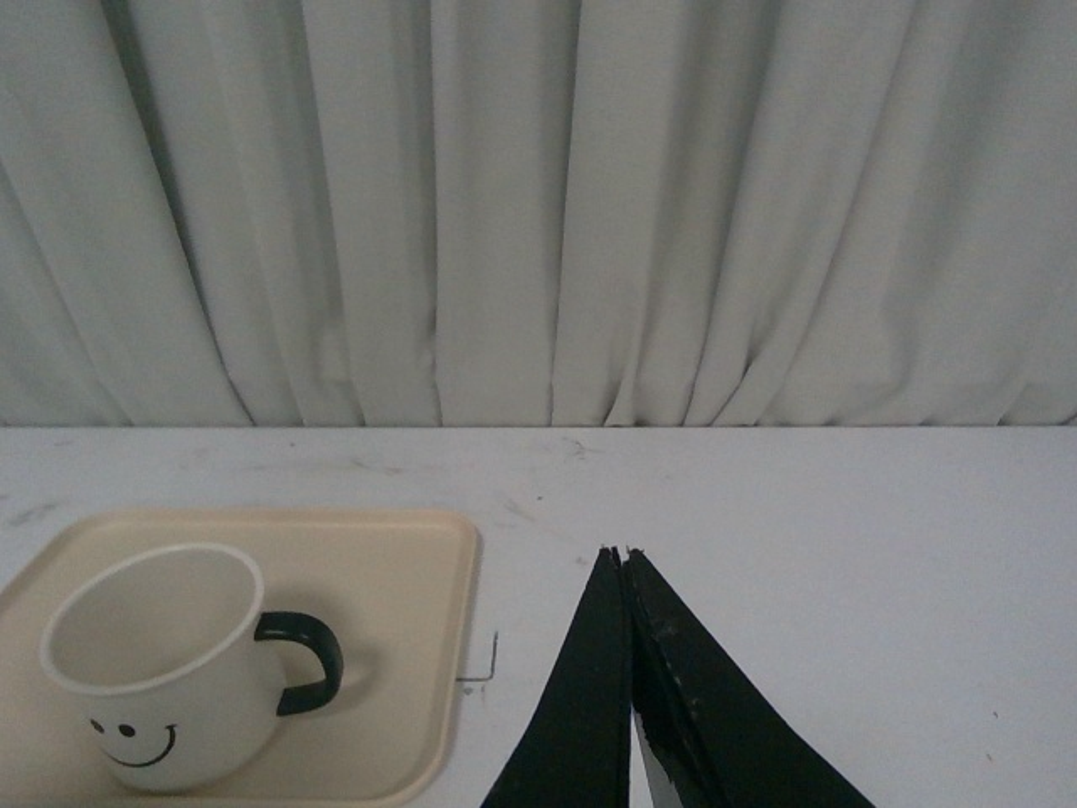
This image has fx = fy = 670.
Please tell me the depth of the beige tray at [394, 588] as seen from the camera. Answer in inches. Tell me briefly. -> The depth of the beige tray at [394, 588] is 18 in.
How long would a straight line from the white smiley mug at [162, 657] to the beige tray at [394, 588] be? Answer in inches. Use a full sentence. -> The distance separating the white smiley mug at [162, 657] and the beige tray at [394, 588] is roughly 6 in.
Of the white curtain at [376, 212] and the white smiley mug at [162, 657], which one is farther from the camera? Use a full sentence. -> Out of the white smiley mug at [162, 657] and the white curtain at [376, 212], the one further from the camera is the white curtain.
